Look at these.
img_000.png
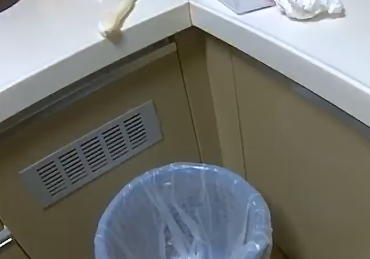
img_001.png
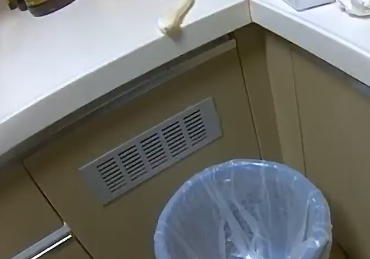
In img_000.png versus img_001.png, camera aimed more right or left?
Right
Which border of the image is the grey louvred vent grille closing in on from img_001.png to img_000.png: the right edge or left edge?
Left edge
